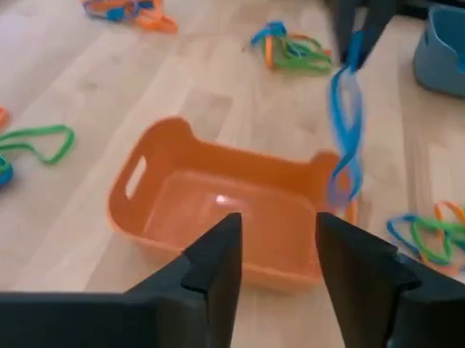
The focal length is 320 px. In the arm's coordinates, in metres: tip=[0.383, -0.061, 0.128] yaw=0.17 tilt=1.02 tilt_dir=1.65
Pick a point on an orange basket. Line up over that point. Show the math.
Orange basket: at (204, 180)
Going straight down, the gripper lands at: (238, 323)
Gap right in the picture ~ -0.031 m
Gap up in the picture ~ 0.113 m
Picture right, in the arm's axes = (cos(yaw), sin(yaw)) = (cos(0.17), sin(0.17)) = (0.986, 0.169)
Picture up, in the arm's axes = (-sin(yaw), cos(yaw)) = (-0.169, 0.986)
Move = gap right * picture right + gap up * picture up = -0.031 * (0.986, 0.169) + 0.113 * (-0.169, 0.986) = (-0.050, 0.106) m
Goal = tip + move = (0.383, -0.061) + (-0.050, 0.106) = (0.333, 0.045) m
Length of the move = sqrt((-0.050)**2 + 0.106**2) = 0.117 m
Already lined up (within 0.02 m)? 0.117 >= 0.02, so no
